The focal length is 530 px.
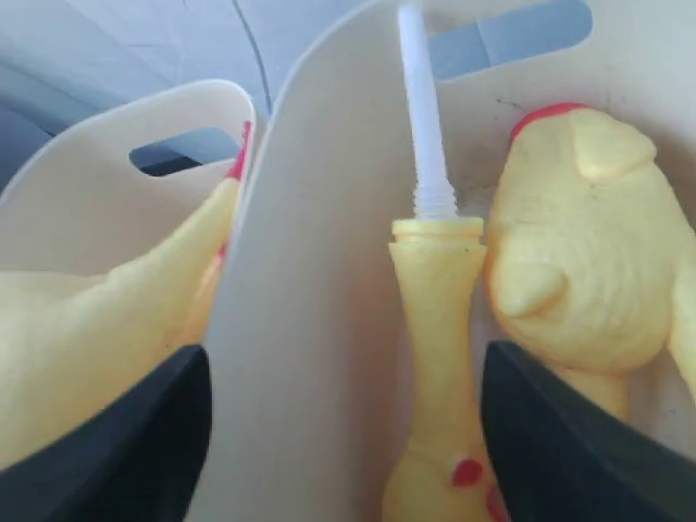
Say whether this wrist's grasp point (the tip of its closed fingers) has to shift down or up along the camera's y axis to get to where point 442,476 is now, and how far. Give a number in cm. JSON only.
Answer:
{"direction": "down", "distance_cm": 5.9}

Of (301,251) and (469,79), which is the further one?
(469,79)

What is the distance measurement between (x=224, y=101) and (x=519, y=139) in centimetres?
15.0

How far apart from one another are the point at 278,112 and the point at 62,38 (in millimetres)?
405

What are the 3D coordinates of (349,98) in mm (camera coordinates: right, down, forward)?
(2, -67, 257)

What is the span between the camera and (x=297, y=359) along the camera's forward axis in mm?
209

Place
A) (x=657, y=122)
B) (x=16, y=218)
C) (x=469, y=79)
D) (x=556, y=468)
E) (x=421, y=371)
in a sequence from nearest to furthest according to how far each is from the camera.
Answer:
1. (x=556, y=468)
2. (x=421, y=371)
3. (x=657, y=122)
4. (x=469, y=79)
5. (x=16, y=218)

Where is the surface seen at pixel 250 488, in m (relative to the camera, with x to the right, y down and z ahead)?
(-0.030, 0.079, 0.170)

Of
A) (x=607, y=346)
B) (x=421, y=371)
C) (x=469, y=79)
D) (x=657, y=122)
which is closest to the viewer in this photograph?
(x=607, y=346)

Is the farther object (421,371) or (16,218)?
(16,218)

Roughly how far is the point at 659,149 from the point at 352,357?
17.3cm

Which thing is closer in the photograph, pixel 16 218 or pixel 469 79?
pixel 469 79

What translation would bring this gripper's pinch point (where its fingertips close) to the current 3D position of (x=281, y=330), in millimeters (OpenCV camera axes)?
(-24, 3, 85)

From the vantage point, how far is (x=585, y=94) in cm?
25.6

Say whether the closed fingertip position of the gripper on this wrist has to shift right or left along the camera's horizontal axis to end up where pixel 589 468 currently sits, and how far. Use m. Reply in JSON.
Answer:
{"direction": "right", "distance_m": 0.032}

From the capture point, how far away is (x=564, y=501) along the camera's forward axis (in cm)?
7.4

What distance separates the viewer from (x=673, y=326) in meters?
0.193

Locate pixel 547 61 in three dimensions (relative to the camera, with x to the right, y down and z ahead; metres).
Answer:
(0.094, -0.082, 0.252)

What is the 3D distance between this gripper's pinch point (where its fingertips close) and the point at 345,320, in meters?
0.126

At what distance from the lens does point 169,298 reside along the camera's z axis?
0.182 metres

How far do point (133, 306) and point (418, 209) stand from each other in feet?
0.375

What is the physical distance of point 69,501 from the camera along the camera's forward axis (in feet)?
0.207

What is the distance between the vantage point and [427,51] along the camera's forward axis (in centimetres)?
24.0

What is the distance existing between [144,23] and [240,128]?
0.258 m

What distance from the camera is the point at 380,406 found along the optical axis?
0.861 feet

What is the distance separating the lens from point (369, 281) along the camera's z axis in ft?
0.883
